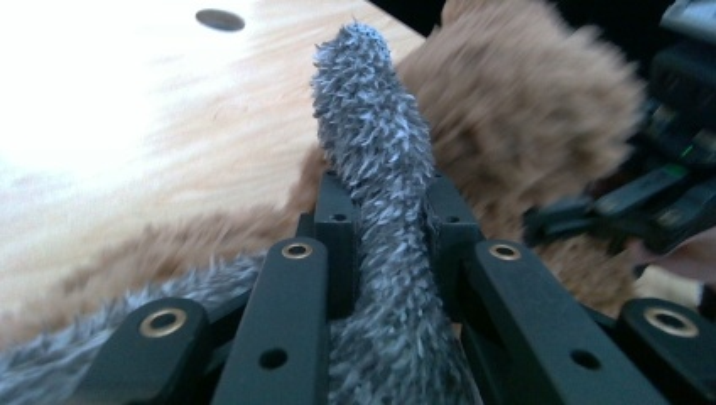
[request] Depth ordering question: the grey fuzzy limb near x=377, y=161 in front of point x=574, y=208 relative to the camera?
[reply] yes
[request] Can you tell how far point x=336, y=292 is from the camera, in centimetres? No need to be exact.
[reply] 8 centimetres
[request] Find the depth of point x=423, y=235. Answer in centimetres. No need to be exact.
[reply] 9 centimetres
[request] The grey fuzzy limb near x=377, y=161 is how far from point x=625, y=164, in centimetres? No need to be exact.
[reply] 18 centimetres
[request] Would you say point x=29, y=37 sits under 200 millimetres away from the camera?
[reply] no
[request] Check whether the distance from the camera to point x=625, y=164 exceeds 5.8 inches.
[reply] yes
